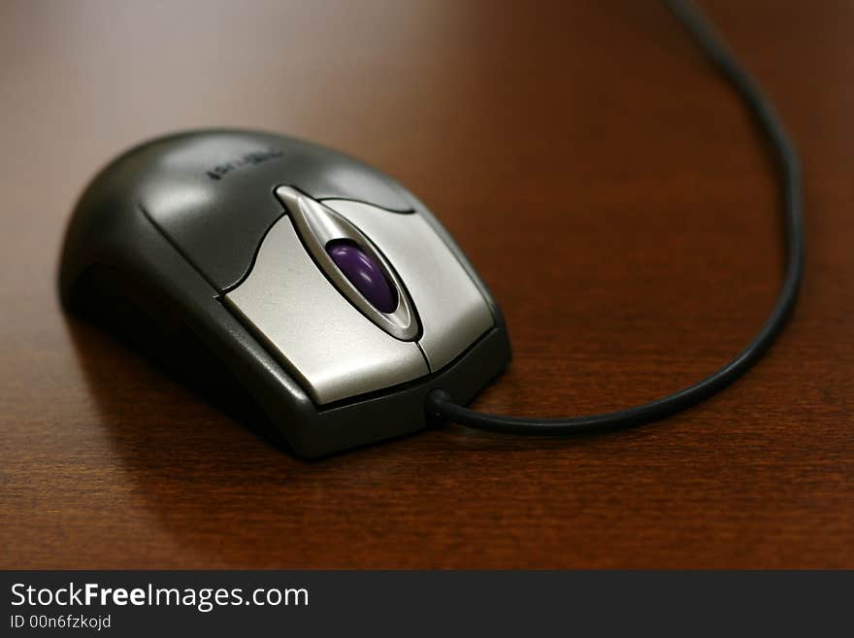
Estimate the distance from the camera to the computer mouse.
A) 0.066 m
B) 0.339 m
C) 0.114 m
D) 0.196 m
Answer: B
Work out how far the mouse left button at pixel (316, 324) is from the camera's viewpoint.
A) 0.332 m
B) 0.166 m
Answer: A
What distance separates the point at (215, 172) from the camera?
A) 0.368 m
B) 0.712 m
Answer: A
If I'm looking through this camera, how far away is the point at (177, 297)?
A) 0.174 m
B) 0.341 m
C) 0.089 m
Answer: B
